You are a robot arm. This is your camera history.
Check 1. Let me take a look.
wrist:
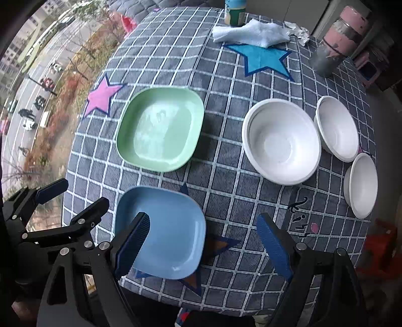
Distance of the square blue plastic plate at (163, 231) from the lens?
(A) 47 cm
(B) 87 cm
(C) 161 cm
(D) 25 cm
(D)
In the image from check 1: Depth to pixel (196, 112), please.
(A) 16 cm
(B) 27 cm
(B)
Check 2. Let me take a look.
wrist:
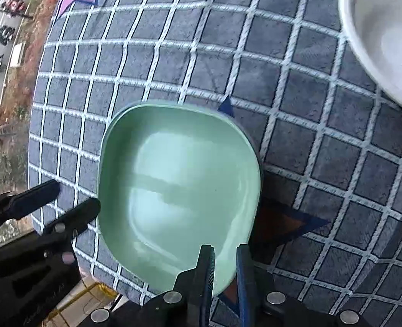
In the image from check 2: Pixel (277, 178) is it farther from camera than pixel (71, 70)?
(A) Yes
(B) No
(B)
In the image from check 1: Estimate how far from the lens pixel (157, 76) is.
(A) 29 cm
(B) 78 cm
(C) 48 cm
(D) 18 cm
(A)
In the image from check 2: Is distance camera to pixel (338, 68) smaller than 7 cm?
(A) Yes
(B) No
(B)
